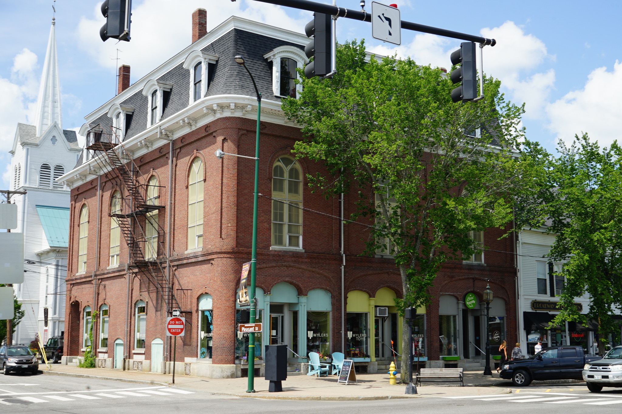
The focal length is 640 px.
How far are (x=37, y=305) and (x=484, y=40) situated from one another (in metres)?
59.9

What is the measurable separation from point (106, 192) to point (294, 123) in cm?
1423

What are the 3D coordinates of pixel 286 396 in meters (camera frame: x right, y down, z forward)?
(-0.75, 5.70, 19.22)

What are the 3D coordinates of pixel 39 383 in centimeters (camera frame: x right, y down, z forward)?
(-1069, 693, 2505)

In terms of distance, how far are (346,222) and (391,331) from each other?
6.75 meters

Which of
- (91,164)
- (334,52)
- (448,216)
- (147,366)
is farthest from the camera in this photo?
(91,164)

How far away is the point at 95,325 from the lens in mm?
36156

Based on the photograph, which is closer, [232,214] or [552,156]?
[232,214]

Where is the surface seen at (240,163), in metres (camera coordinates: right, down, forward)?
(-2.96, -1.85, 26.83)

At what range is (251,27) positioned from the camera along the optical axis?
2886cm

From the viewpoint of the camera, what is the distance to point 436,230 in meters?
24.2

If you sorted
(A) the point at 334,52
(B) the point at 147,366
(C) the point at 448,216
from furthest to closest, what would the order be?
(B) the point at 147,366, (C) the point at 448,216, (A) the point at 334,52

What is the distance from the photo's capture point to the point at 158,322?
2992cm

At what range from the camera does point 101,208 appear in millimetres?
37281

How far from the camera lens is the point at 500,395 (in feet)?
66.1

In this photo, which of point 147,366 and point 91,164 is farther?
point 91,164

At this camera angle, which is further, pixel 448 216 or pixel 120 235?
pixel 120 235

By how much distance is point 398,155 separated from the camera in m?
24.5

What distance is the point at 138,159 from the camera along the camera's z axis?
3366cm

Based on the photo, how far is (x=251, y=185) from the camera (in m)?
26.9

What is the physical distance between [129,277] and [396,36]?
25.6 m

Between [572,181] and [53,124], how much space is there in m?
56.8

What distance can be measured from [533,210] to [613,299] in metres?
5.88
